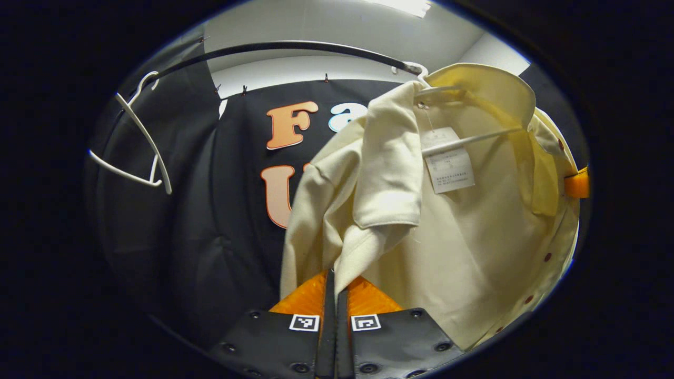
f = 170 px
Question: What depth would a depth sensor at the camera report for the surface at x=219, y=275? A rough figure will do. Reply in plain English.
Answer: It's roughly 0.51 m from the lens.

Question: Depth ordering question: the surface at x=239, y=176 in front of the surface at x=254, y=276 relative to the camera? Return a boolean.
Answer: false

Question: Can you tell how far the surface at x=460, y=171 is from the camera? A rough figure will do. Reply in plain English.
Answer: 0.16 m.

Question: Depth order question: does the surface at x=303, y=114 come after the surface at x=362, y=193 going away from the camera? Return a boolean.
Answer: true

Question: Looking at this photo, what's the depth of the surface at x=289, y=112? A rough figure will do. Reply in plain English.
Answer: Roughly 0.81 m.

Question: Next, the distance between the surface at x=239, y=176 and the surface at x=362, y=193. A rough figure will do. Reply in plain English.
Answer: The distance is about 0.79 m.

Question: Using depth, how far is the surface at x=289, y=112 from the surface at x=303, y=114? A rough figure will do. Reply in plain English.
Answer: That's roughly 0.08 m.

